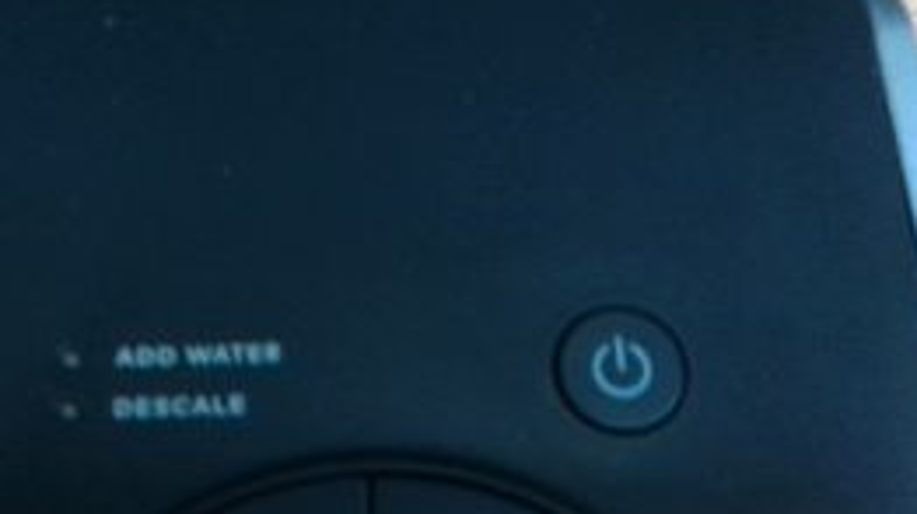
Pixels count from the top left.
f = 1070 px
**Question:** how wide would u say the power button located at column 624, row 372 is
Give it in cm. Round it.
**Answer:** Approximately 1 centimeter.

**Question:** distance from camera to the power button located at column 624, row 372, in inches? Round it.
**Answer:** Somewhere near 4 inches.

